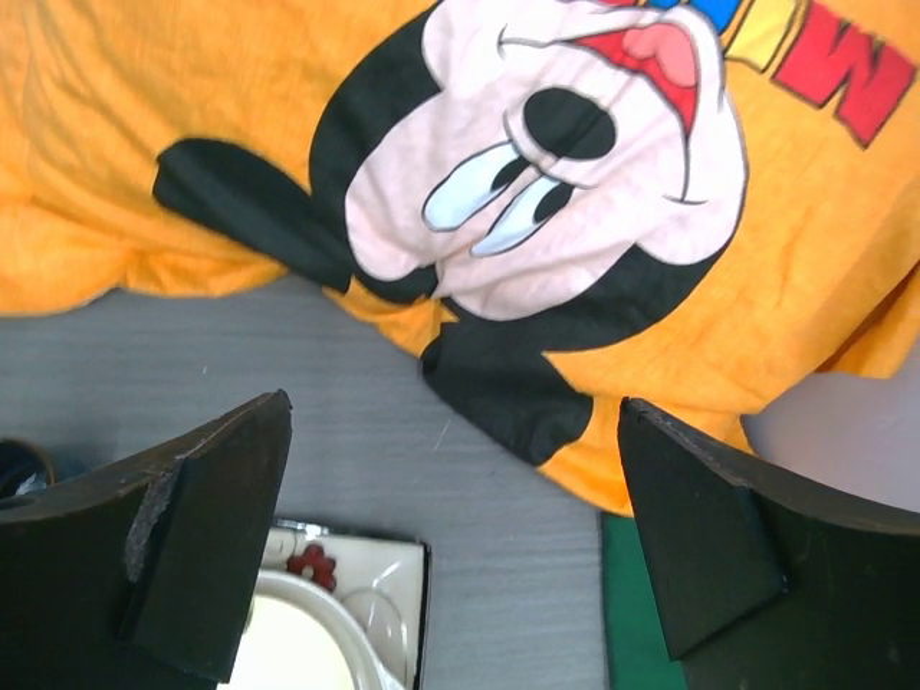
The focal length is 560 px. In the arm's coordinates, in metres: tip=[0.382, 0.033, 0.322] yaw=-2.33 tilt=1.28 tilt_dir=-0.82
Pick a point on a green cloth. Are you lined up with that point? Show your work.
Green cloth: at (640, 664)
Going straight down, the gripper lands at: (379, 522)
Offset right in the image ≈ 0.197 m
Offset up in the image ≈ -0.099 m
Image right, in the arm's axes = (cos(yaw), sin(yaw)) = (cos(-2.33), sin(-2.33)) = (-0.688, -0.725)
Image up, in the arm's axes = (-sin(yaw), cos(yaw)) = (0.725, -0.688)
Move = offset right × image right + offset up × image up = 0.197 × (-0.688, -0.725) + (-0.099) × (0.725, -0.688) = (-0.207, -0.075) m
Goal = tip + move = (0.382, 0.033) + (-0.207, -0.075) = (0.175, -0.042) m
Distance to move = √((-0.207)² + (-0.075)²) = 0.220 m
Lined up (within 0.02 m)? 0.220 ≥ 0.02, so no
